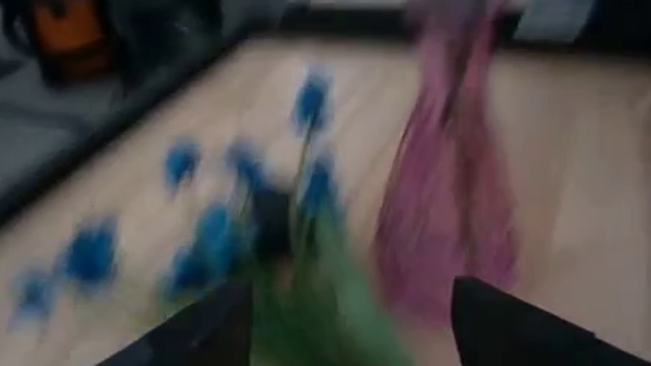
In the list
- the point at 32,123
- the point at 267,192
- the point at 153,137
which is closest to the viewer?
the point at 267,192

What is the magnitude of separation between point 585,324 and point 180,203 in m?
0.253

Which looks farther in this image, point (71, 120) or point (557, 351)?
point (71, 120)

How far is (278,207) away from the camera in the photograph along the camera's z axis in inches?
10.26

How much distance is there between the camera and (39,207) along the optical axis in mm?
352

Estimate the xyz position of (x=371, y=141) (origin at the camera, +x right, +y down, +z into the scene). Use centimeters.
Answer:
(3.3, -3.0, 36.2)

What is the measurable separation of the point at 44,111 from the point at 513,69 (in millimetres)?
2517

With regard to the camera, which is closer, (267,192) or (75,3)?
(267,192)

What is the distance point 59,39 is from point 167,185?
249.4 centimetres

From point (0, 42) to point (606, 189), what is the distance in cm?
393.2

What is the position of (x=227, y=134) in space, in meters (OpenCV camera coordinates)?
(-0.080, -0.039, 0.398)

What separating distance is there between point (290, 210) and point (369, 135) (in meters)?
0.137

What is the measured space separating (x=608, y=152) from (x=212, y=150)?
278 millimetres

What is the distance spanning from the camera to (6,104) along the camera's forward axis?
8.274 feet

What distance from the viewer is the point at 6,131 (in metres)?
2.285

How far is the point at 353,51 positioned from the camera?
0.492m

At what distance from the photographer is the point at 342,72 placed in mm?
456

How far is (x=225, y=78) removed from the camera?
1.583 feet

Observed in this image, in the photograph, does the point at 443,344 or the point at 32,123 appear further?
the point at 32,123

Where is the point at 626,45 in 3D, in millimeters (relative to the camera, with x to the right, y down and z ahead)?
(241, -109, 400)

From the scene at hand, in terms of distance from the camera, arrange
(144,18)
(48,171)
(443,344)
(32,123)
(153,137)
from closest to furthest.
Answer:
(443,344), (48,171), (153,137), (144,18), (32,123)

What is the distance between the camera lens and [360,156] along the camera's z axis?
1.143 feet

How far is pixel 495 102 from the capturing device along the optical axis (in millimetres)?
380
